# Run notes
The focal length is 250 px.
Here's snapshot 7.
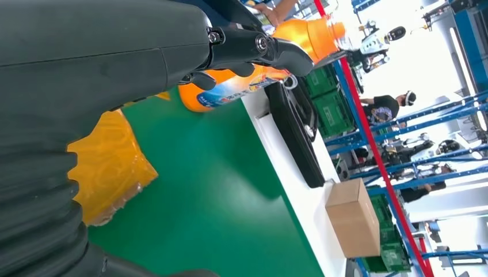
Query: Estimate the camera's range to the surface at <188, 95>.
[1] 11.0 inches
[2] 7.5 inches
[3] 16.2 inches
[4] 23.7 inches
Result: [3] 16.2 inches
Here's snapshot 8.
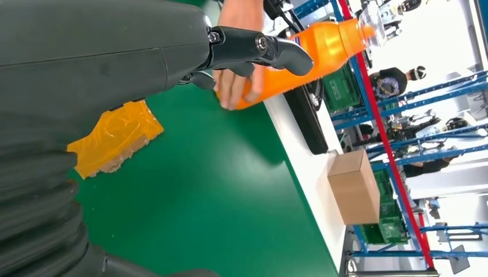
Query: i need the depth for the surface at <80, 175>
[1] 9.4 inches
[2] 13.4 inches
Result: [1] 9.4 inches
